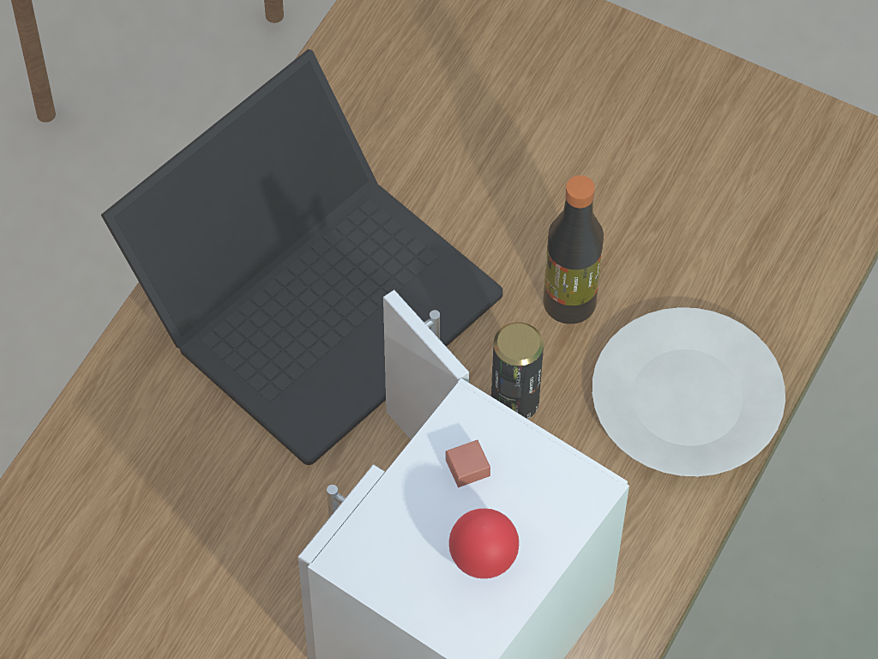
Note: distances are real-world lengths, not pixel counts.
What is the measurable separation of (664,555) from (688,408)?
17.9cm

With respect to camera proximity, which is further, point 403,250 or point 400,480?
point 403,250

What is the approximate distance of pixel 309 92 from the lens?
2.874 metres

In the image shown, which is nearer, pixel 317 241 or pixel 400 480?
pixel 400 480

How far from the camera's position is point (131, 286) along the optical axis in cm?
366.8

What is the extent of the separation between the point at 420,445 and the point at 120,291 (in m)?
1.227

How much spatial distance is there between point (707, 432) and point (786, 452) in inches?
29.54

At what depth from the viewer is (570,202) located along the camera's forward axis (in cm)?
270.6

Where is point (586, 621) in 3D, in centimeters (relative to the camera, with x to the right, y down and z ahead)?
(15.3, 30.3, 267.8)

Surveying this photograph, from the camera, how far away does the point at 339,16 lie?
122.12 inches

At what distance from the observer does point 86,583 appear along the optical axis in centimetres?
272.2

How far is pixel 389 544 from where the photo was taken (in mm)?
2474

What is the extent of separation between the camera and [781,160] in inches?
118.07

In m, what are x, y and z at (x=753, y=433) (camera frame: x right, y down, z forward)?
(0.342, 0.113, 2.801)

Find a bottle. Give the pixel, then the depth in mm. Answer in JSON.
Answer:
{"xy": [574, 256], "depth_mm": 2765}

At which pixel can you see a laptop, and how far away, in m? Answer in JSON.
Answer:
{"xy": [289, 261], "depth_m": 2.912}

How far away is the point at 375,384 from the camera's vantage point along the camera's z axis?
111.46 inches

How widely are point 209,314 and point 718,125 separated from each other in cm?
64.4

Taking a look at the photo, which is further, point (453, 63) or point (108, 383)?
point (453, 63)
